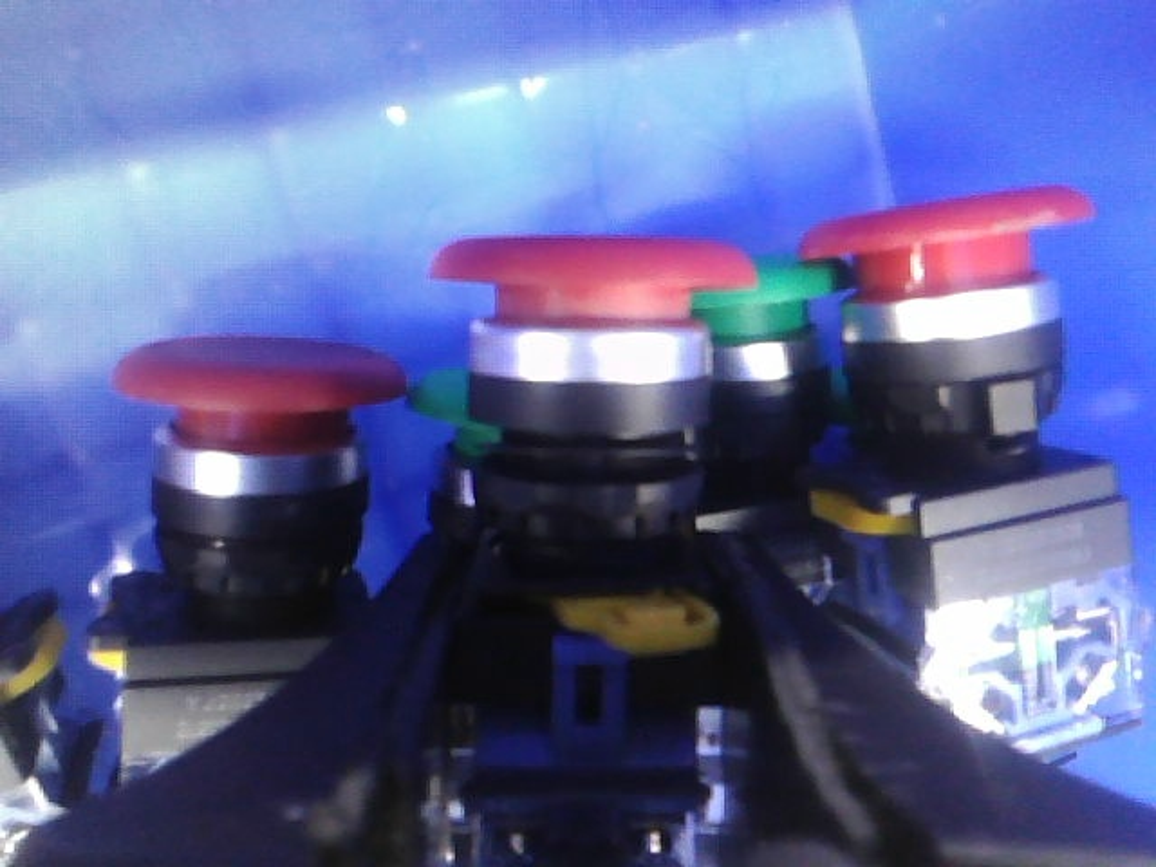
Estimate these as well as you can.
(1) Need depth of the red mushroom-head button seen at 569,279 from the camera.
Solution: From the lens, the red mushroom-head button seen at 569,279 is about 9.3 centimeters away.
